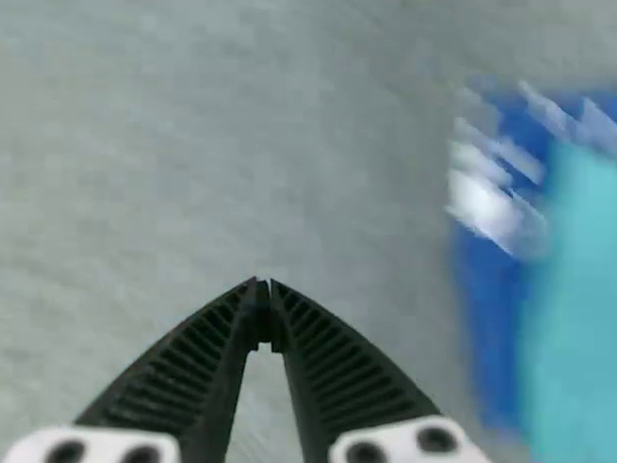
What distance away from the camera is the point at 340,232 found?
24.8 centimetres

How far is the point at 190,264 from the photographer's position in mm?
254

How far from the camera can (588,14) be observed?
0.237 metres

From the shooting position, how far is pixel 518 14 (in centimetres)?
23.7

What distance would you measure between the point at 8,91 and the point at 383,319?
244mm

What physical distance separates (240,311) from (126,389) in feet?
0.111

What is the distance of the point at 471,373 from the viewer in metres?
0.250

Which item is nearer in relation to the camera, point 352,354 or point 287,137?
point 352,354

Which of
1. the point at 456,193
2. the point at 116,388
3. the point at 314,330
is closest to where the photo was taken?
the point at 116,388

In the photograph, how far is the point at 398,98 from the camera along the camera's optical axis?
24.2 cm

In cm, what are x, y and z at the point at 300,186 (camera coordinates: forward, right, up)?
(24.8, -0.4, 2.5)

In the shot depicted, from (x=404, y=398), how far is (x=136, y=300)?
8.07 inches

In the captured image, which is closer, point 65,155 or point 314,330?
point 314,330

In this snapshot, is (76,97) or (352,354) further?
(76,97)

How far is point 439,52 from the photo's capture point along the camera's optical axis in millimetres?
239

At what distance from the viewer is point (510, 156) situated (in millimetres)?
231

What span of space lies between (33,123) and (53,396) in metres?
0.157

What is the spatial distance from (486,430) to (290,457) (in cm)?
10.8

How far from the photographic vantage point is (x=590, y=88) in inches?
9.26

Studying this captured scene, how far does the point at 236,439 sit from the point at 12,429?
13.5 centimetres

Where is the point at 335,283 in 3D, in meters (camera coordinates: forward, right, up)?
(0.250, 0.015, -0.029)

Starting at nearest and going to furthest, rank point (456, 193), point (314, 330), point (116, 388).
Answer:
1. point (116, 388)
2. point (314, 330)
3. point (456, 193)

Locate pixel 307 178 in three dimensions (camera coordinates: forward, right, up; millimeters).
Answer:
(247, -1, 29)
